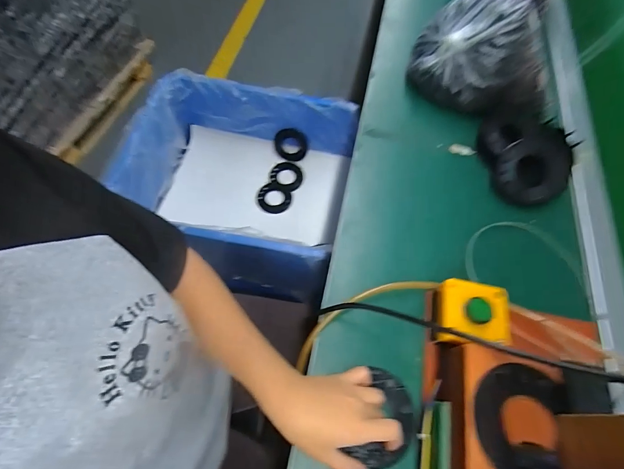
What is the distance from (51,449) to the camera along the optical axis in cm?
20.7

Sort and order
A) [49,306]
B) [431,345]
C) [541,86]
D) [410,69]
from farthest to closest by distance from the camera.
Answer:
[410,69] > [541,86] > [431,345] > [49,306]

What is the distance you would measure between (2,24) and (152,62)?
24.38 inches

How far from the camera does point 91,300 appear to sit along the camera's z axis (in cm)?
23.4

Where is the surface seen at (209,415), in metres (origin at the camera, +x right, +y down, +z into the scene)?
(-0.113, 0.199, 0.366)

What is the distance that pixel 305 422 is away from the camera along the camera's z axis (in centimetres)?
31.4

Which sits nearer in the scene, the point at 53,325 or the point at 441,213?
the point at 53,325

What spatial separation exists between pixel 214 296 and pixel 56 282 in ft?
0.55

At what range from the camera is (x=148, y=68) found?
1.49 meters

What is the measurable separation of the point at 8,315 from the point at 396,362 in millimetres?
368

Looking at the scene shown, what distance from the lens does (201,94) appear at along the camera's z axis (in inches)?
32.74

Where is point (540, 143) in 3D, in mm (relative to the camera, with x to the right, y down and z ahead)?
(334, -133, 488)

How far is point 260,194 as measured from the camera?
35.30 inches

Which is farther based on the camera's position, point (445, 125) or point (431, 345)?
point (445, 125)

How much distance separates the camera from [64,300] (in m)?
0.22

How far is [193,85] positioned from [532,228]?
2.557ft

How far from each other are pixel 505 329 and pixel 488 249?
163 mm

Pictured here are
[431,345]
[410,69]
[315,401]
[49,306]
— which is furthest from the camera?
[410,69]

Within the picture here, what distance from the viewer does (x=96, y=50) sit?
124.2cm

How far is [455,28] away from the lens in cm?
52.8

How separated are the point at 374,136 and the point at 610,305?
0.55 m

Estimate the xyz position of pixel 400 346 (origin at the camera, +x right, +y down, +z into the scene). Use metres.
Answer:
(0.110, 0.138, 0.414)

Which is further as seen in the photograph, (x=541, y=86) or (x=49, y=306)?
(x=541, y=86)
